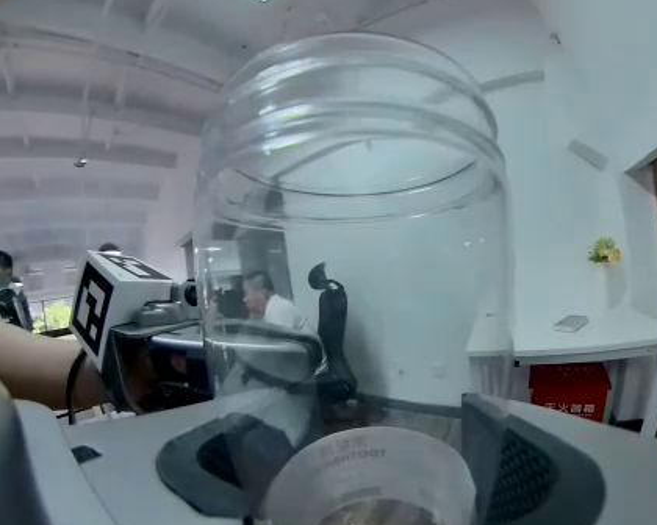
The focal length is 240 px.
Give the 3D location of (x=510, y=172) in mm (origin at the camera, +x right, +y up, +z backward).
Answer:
(999, 527, -1037)

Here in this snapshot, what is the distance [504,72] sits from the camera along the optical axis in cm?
95.0

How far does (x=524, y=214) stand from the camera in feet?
3.299

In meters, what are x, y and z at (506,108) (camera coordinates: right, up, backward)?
(1.002, 0.943, -1.010)

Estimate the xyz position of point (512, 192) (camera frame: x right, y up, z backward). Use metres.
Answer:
(1.004, 0.406, -1.042)

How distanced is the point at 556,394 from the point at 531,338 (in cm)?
36.5

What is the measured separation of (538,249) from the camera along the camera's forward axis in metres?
0.963

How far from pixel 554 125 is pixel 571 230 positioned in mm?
610

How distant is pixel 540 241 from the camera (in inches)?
37.64

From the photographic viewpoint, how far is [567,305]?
86.1cm

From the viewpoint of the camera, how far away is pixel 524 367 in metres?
0.826

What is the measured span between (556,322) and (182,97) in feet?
16.194

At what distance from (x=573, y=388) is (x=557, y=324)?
324mm

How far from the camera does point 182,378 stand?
13.3cm

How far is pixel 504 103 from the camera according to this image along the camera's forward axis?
1.012 metres

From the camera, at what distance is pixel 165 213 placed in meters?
3.958
